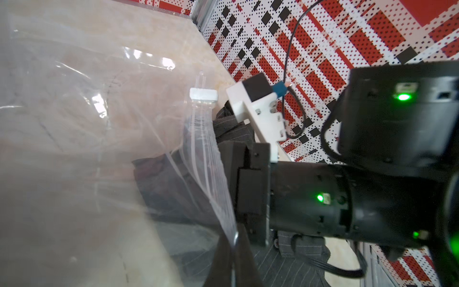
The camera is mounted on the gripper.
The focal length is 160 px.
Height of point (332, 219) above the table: 0.13 metres
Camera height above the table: 0.19 metres
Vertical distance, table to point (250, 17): 0.09 metres
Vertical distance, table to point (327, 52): 0.17 metres
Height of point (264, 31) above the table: 0.10 metres
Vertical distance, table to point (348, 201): 0.14 metres
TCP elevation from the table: 0.10 metres
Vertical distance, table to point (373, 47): 0.22 metres
